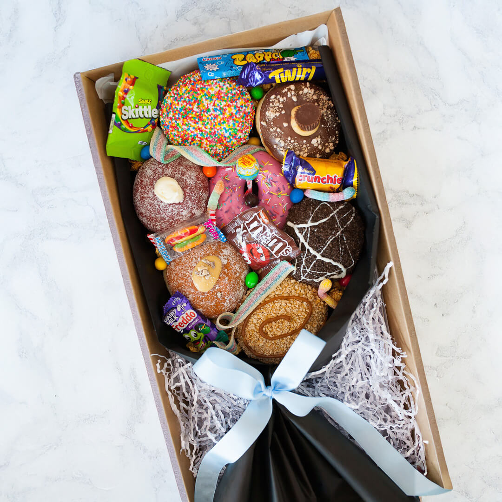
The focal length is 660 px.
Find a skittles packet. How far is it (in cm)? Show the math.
Pixel: (135, 108)
Edge pixels: (122, 156), (148, 63)
Apparent size = √((148 - 122)² + (156 - 63)²) = 97 px
Physical size ≈ 10.8 cm
Depth = focal length · physical size / apparent size = 660 · 10.8 / 97 = 73.5 cm
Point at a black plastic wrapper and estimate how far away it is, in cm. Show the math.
Pixel: (286, 433)
Edge pixels: (307, 500), (321, 47)
Apparent size = √((321 - 307)² + (500 - 47)²) = 453 px
Physical size ≈ 47.6 cm
Depth = focal length · physical size / apparent size = 660 · 47.6 / 453 = 69.4 cm
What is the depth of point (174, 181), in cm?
73.0
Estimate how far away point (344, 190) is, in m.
0.731
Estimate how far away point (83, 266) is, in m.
0.853
